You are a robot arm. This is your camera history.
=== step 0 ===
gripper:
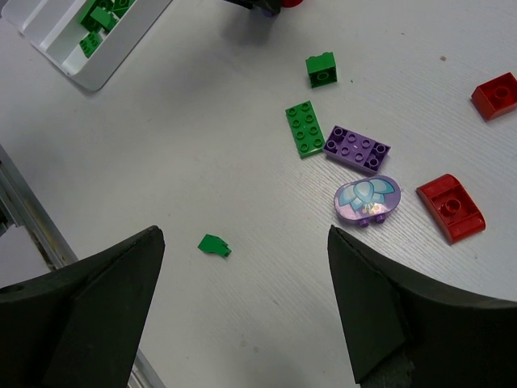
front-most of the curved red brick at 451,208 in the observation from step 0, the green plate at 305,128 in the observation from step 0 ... the curved red brick
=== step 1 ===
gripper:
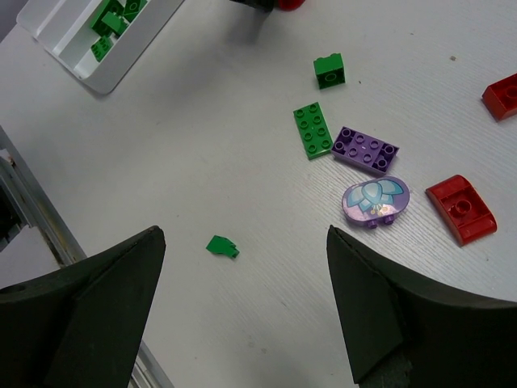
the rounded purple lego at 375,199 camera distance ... 305 mm
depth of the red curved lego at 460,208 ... 297 mm
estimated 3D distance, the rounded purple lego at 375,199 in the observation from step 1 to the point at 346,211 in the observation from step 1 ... 30 mm
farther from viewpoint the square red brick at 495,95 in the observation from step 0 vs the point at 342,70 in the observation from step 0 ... the point at 342,70 in the observation from step 0
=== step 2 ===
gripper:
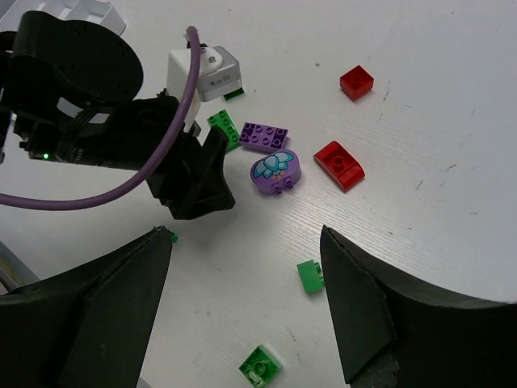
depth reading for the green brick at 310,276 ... 339 mm
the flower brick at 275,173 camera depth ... 390 mm
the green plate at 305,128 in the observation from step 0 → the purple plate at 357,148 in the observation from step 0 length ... 66 mm
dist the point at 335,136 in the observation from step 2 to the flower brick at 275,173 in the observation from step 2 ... 103 mm
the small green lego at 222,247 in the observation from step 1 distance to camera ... 361 mm
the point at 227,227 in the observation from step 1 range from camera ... 381 mm
